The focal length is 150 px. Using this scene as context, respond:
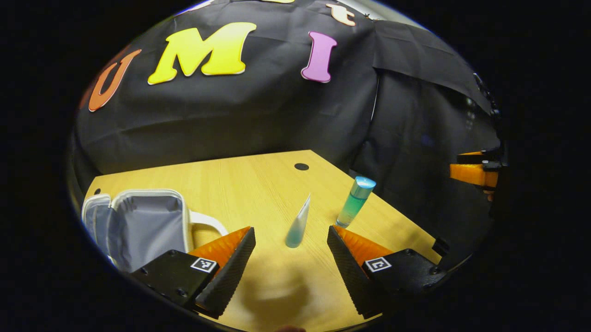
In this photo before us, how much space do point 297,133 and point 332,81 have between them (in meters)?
0.309

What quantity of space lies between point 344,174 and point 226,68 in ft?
1.898

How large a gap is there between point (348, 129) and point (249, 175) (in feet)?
1.749

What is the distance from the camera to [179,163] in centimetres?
40.3

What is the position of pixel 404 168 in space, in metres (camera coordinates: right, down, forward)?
(0.585, 0.005, 0.625)

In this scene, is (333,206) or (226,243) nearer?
(226,243)

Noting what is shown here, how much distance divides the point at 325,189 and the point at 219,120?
413mm

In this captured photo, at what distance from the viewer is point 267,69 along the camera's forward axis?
0.384m

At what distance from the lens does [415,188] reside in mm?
581

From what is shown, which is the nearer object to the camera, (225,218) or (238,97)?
(225,218)

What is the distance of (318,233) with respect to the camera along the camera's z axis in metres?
0.268

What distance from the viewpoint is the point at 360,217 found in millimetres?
315

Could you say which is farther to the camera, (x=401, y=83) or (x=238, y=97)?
(x=401, y=83)

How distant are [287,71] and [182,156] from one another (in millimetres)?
505

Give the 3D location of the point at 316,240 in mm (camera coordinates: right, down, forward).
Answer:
(42, 161, 251)

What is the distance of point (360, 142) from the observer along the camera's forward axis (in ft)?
2.451

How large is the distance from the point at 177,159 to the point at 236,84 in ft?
1.152

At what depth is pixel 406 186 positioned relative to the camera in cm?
62.4

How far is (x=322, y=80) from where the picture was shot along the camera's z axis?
0.488 m

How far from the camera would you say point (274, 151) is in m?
0.573

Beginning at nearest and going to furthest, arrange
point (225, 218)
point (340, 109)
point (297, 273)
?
1. point (297, 273)
2. point (225, 218)
3. point (340, 109)

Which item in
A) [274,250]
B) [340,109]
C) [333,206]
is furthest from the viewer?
[340,109]

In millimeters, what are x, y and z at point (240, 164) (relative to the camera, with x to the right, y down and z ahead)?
(-182, -11, 468)
